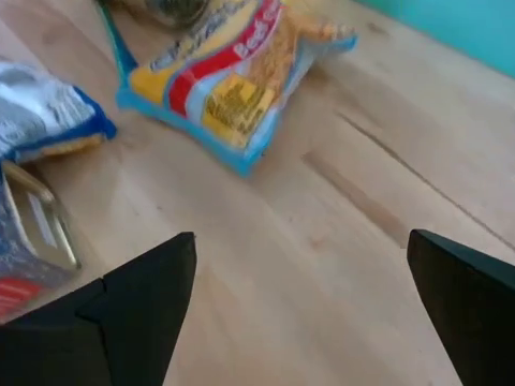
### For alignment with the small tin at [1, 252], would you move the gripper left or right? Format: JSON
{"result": "left"}

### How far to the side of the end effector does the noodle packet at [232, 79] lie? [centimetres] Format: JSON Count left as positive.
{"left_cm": 3.7}

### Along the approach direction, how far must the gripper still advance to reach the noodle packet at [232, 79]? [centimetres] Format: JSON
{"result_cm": 11.2}

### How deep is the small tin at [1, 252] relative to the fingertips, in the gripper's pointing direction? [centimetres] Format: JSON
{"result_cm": 4.5}

